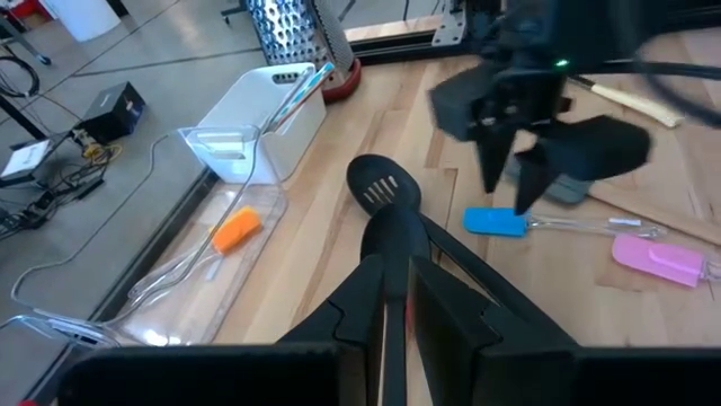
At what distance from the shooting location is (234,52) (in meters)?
3.62

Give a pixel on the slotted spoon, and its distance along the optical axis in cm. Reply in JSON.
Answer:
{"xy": [383, 185], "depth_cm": 43.7}

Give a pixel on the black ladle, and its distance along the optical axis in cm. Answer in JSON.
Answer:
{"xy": [393, 230], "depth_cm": 36.6}

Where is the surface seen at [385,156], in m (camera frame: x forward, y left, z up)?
(0.490, -0.030, 0.067)

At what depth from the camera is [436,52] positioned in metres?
0.63

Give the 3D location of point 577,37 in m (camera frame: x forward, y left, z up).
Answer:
(0.220, -0.130, 0.102)

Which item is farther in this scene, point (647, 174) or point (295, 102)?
point (295, 102)

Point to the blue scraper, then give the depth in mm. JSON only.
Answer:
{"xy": [495, 221], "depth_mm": 367}

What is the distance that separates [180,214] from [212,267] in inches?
4.79

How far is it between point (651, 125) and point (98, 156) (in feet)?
12.00

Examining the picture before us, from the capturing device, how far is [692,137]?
378mm

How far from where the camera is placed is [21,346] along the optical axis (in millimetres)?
1647

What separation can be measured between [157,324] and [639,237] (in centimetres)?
48.9

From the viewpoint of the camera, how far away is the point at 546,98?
27.4cm

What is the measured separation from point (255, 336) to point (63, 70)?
4.91 meters

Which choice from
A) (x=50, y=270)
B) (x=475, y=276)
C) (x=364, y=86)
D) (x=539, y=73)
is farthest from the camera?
(x=50, y=270)

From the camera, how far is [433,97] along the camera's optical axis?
0.28 m

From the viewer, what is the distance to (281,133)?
0.53 metres

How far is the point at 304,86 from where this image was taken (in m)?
0.54

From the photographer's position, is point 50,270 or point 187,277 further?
point 50,270
